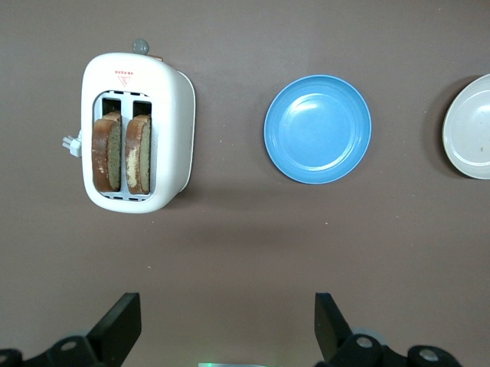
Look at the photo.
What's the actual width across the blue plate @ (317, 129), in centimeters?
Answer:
Looks like 19.7 centimeters.
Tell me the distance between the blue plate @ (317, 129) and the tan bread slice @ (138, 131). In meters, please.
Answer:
It comes to 0.329 meters.
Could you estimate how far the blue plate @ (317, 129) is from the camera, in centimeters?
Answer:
I'd estimate 55.6 centimeters.
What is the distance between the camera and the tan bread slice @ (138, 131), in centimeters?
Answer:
Roughly 36.5 centimeters.
